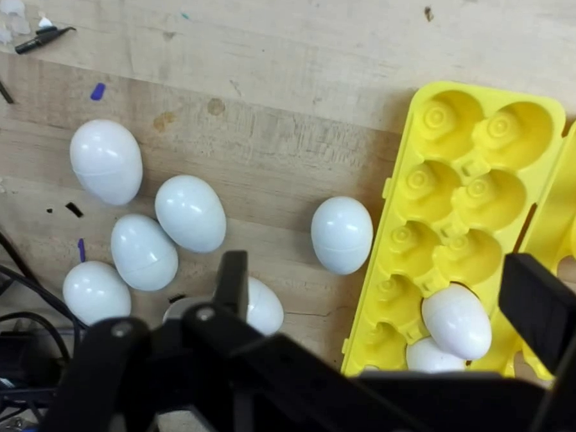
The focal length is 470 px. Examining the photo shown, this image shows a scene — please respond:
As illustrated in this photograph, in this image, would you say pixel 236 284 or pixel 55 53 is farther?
pixel 55 53

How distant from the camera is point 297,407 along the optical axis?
0.261 feet

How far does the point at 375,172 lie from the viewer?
354 mm

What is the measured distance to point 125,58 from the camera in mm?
321

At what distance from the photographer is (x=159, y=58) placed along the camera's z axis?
1.053ft

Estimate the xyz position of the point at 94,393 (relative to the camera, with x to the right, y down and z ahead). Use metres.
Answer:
(-0.036, 0.033, 0.086)

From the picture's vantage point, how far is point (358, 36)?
0.312 m

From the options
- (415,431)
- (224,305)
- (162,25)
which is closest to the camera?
(415,431)

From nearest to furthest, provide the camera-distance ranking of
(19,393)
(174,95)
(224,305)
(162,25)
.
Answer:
(224,305), (162,25), (174,95), (19,393)

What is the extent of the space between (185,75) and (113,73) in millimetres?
49

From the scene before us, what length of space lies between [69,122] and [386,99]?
0.228 meters

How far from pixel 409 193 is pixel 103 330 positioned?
0.287 m

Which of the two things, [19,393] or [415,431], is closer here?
[415,431]

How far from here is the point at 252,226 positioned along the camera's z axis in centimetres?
37.5

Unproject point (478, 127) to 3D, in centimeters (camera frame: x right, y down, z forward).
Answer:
(12.8, -6.0, 31.8)

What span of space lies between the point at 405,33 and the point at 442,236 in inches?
5.61

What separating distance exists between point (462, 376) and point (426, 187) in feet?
0.889

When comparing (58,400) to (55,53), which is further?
(55,53)

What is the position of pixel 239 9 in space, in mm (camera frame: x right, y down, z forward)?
(-31, -134, 307)

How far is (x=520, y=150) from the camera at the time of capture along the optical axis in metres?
0.329

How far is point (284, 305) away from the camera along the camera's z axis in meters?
0.408

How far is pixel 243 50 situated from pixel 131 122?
97mm

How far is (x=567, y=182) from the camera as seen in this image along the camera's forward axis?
13.62 inches
